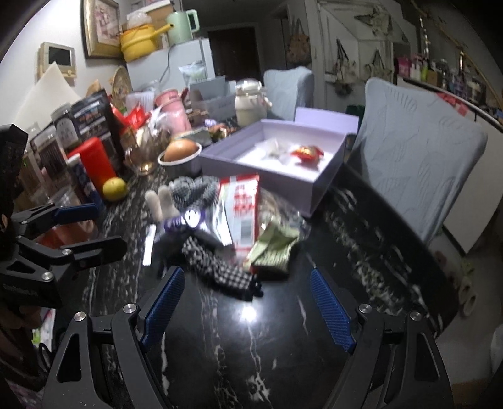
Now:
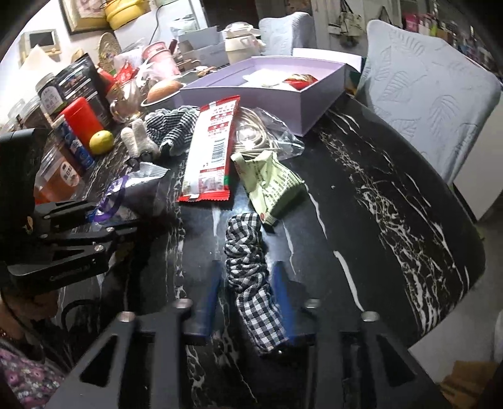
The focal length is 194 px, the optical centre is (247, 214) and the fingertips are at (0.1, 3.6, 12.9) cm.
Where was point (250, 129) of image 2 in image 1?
[268, 212]
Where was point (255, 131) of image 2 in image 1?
[272, 214]
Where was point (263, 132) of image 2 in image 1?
[278, 215]
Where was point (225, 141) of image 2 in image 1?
[251, 225]
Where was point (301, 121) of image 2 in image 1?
[310, 205]
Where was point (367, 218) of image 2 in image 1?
[359, 288]
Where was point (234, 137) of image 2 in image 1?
[257, 219]
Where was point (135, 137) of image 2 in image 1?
[161, 203]
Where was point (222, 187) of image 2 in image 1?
[251, 265]
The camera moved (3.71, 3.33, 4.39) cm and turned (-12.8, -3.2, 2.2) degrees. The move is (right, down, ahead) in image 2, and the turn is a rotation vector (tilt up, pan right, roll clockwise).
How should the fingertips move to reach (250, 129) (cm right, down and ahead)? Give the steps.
Match in image 1: (268, 212)
Lens distortion: too large to triangulate
Estimated depth: about 19.5 cm
Right of the camera: about 0.3 cm
Down from the camera: about -9.2 cm
Offset = (right, down, depth) - fingertips = (0.3, -9.2, 19.5) - (0.1, 3.6, 12.9) = (0.2, -12.8, 6.6) cm
If I closed now, would that point be between the fingertips? no
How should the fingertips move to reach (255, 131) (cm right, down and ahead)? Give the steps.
Match in image 1: (272, 214)
Lens distortion: too large to triangulate
Estimated depth: about 19.6 cm
Right of the camera: about 0.8 cm
Down from the camera: about -9.0 cm
Offset = (right, down, depth) - fingertips = (0.8, -9.0, 19.6) - (0.1, 3.6, 12.9) = (0.7, -12.6, 6.7) cm
If I closed now, would that point be between the fingertips? no
